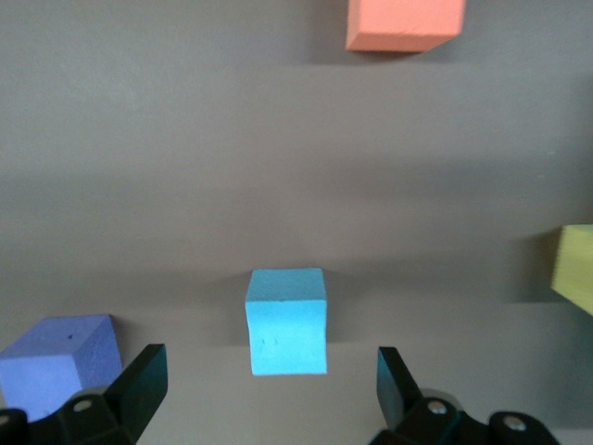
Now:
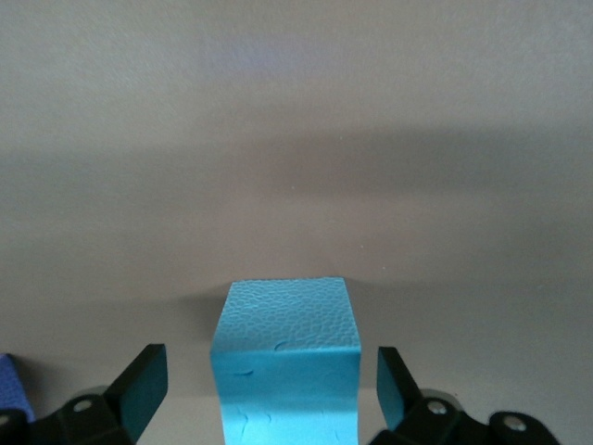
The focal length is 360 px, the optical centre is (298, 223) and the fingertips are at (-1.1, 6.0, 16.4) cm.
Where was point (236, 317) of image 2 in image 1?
[258, 287]
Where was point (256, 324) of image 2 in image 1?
[269, 291]
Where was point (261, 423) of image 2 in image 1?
[272, 344]
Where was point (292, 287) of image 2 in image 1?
[290, 273]
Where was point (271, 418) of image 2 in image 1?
[277, 342]
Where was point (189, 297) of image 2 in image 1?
[226, 278]
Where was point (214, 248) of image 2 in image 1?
[243, 248]
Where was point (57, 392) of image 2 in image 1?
[137, 345]
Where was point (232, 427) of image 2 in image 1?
[255, 347]
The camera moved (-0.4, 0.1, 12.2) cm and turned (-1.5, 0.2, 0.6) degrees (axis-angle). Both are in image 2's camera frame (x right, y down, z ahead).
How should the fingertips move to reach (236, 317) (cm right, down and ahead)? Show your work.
Match in image 1: (258, 287)
Lens distortion: small
Corrected for the turn = (258, 287) rotated by (1.5, -0.2, -0.6) degrees = (258, 278)
Disparity in y = 278 - 317 = -39 px
Pixels from centre = 278 - 223 = 55 px
Depth = (focal length * move down - pixels from centre * move ahead) / disparity = (360 * 0.1 - 55 * 12.2) / (-39) = (36 - 671) / (-39) = -635 / (-39) = 16.3 cm
Right of the camera = (x - centre x) * depth / focal length = (236 - 298) * 16.3 / 360 = -2.8 cm
Down from the camera = (y - centre y) * depth / focal length = (317 - 223) * 16.3 / 360 = 4.3 cm
Offset = (right, down, depth) - fingertips = (-2.8, 4.3, 16.3) - (-1.1, 6.0, 16.4) = (-1.7, -1.7, -0.1) cm
Between the fingers? maybe
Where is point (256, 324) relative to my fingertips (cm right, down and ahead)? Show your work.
Match in image 1: (269, 291)
Lens distortion: small
Corrected for the turn = (269, 291) rotated by (1.5, -0.2, -0.6) degrees = (269, 282)
Disparity in y = 282 - 324 = -42 px
Pixels from centre = 282 - 223 = 59 px
Depth = (focal length * move down - pixels from centre * move ahead) / disparity = (360 * 0.1 - 59 * 12.2) / (-42) = (36 - 719.8) / (-42) = -683.8 / (-42) = 16.3 cm
Right of the camera = (x - centre x) * depth / focal length = (256 - 298) * 16.3 / 360 = -1.9 cm
Down from the camera = (y - centre y) * depth / focal length = (324 - 223) * 16.3 / 360 = 4.6 cm
Offset = (right, down, depth) - fingertips = (-1.9, 4.6, 16.3) - (-1.1, 6.0, 16.4) = (-0.8, -1.4, -0.1) cm
Between the fingers? maybe
